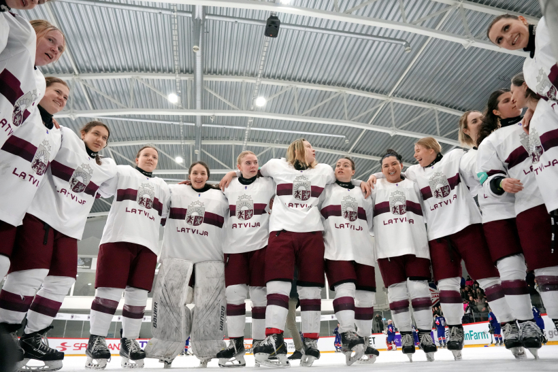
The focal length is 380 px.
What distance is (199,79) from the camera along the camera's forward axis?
918cm

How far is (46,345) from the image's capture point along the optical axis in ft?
7.69

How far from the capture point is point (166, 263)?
329 centimetres

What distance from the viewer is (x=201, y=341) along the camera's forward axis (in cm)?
306

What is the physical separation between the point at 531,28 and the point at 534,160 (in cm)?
75

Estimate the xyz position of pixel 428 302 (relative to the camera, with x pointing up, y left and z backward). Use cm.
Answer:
(-90, -115, -292)

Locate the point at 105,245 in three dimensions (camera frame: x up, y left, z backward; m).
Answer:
(-0.48, 1.39, -3.05)

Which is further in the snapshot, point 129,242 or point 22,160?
point 129,242

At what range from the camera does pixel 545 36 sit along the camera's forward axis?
182cm

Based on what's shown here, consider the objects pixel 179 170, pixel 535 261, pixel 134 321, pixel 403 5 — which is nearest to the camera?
pixel 535 261

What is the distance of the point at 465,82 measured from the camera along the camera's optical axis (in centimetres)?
968

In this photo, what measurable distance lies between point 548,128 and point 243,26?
277 inches

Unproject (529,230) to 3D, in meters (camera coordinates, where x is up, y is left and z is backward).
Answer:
(-0.26, -1.46, -2.20)

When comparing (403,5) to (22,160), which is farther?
(403,5)

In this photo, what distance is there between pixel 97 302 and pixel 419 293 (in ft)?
8.10

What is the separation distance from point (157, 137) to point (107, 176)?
10.1 metres

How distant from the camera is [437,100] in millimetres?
10539

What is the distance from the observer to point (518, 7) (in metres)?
7.48

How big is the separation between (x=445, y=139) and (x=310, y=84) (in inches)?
176

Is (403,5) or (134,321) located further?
(403,5)

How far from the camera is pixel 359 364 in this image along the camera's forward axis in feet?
9.01

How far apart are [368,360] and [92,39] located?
27.6 ft

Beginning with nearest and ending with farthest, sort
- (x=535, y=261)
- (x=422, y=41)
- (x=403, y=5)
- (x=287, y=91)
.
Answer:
(x=535, y=261) → (x=403, y=5) → (x=422, y=41) → (x=287, y=91)
